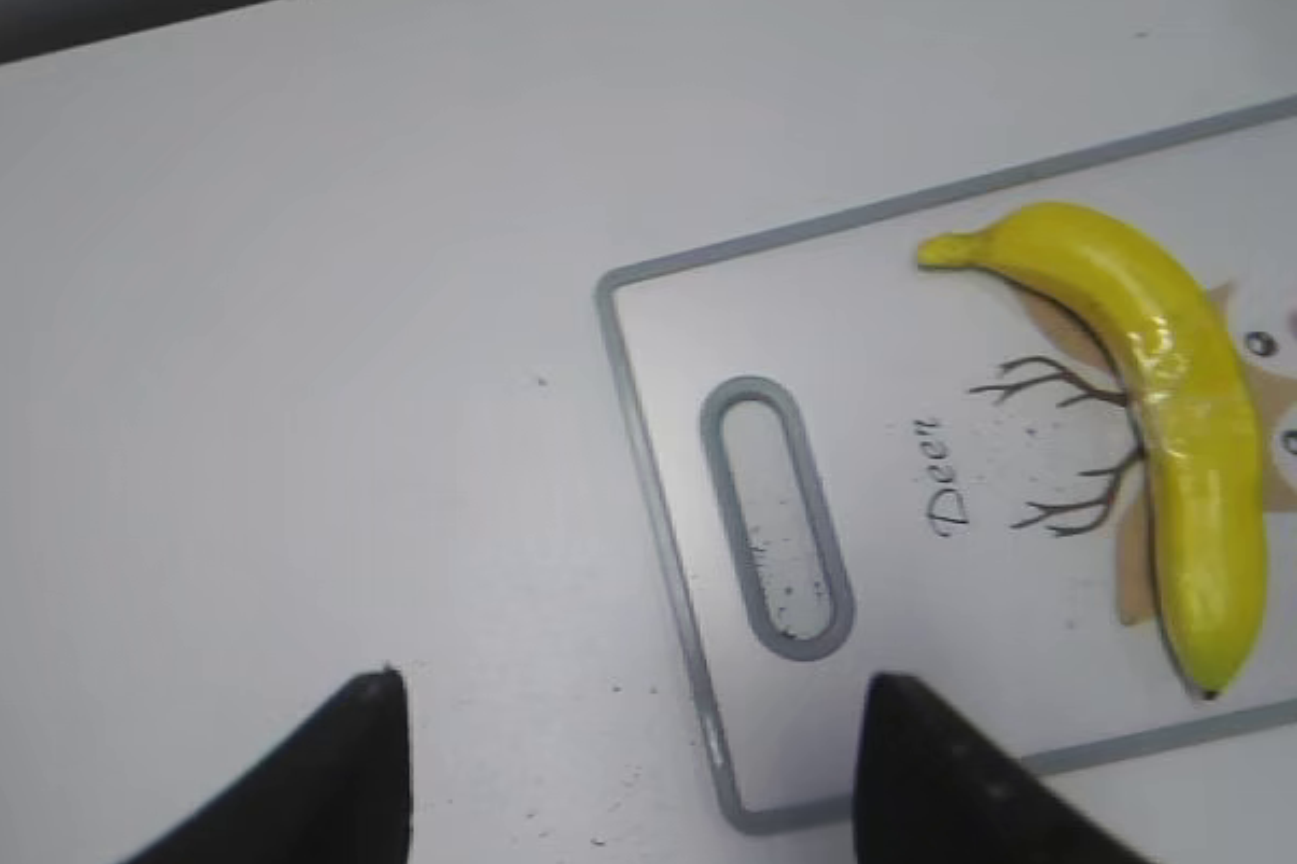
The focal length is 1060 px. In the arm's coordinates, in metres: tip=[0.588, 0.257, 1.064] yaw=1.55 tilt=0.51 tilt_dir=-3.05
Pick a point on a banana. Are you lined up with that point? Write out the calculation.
Banana: at (1074, 255)
Where the gripper would land: (661, 654)
Gap right in the image ≈ 0.146 m
Gap up in the image ≈ 0.143 m
Image right, in the arm's axes = (cos(yaw), sin(yaw)) = (cos(1.55), sin(1.55)) = (0.021, 1.000)
Image up, in the arm's axes = (-sin(yaw), cos(yaw)) = (-1.000, 0.021)
Move = gap right × image right + gap up × image up = 0.146 × (0.021, 1.000) + 0.143 × (-1.000, 0.021) = (-0.140, 0.149) m
Target = tip + move = (0.588, 0.257) + (-0.140, 0.149) = (0.448, 0.406) m
Length of the move = √((-0.140)² + 0.149²) = 0.204 m
Lined up (within 0.02 m)? 0.204 ≥ 0.02, so no
